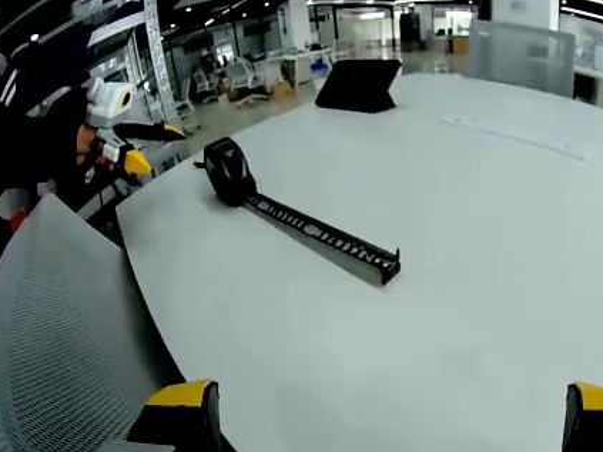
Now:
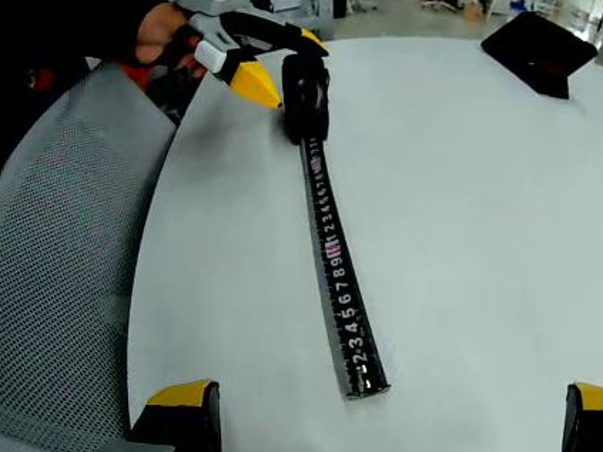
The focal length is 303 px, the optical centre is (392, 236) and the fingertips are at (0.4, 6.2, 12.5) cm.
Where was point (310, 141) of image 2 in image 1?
[248, 198]
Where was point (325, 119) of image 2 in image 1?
[251, 180]
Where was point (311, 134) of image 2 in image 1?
[246, 194]
